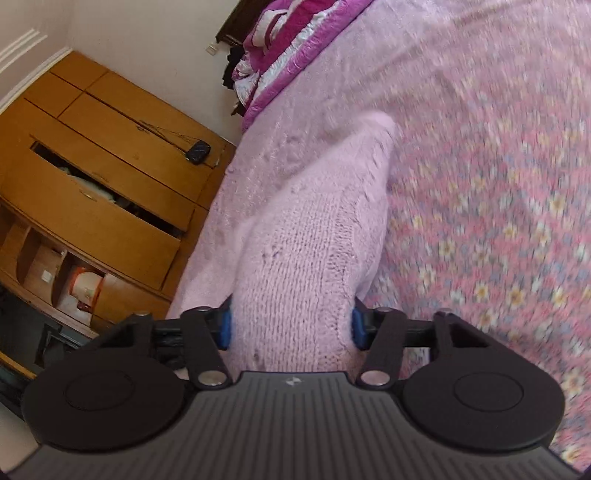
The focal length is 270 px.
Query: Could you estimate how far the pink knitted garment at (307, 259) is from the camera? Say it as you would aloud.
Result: Twelve centimetres
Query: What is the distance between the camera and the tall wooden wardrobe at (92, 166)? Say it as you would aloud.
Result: One hundred sixty centimetres
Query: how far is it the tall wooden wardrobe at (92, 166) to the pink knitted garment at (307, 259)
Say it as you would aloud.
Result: Two hundred seventeen centimetres
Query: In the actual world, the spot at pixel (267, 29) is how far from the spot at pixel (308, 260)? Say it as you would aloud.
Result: One hundred sixty-three centimetres
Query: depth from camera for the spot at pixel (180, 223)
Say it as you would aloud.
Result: One hundred ninety-four centimetres
